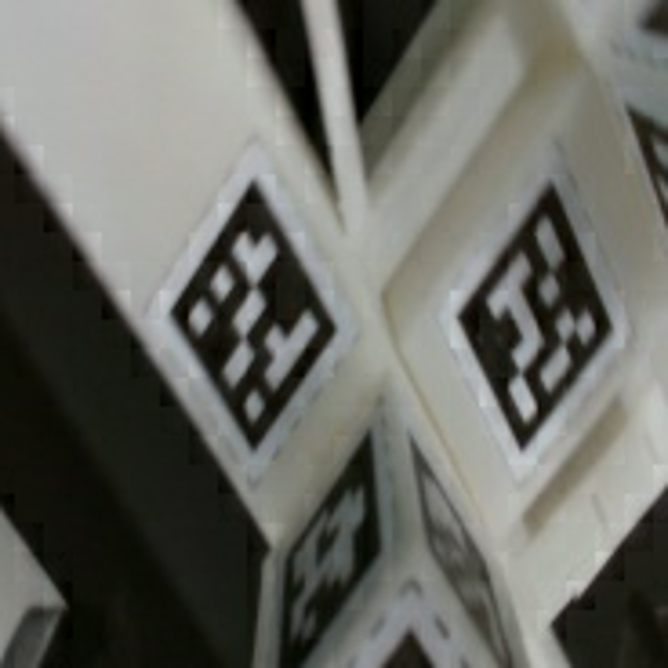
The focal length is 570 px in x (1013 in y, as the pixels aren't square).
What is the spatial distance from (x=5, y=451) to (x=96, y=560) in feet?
0.124

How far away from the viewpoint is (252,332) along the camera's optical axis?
0.101 metres

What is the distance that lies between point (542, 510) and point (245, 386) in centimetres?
13.2

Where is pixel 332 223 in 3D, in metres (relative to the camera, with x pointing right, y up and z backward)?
(0.000, 0.011, -0.103)

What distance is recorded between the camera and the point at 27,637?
75mm

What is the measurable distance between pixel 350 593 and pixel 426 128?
0.052m

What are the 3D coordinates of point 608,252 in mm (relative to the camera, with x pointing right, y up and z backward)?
(49, 8, -103)

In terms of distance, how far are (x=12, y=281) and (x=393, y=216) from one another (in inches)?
5.61

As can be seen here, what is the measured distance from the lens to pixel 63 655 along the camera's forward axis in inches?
2.90

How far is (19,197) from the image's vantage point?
0.606ft

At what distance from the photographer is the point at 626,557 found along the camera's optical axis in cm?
23.2

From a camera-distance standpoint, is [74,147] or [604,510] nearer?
[74,147]

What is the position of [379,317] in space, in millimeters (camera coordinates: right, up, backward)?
(8, 2, -105)

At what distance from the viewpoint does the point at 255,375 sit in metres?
0.103

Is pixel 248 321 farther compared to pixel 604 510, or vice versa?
pixel 604 510

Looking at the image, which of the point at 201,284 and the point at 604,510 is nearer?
the point at 201,284

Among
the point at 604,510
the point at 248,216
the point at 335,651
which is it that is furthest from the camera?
the point at 604,510

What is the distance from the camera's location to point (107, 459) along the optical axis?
205mm

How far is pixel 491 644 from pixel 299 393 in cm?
4.1

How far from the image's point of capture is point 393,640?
73 millimetres

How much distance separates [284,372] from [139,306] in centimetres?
2.6

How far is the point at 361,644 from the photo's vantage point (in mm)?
73

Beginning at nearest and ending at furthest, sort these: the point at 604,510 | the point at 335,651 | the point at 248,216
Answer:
1. the point at 335,651
2. the point at 248,216
3. the point at 604,510
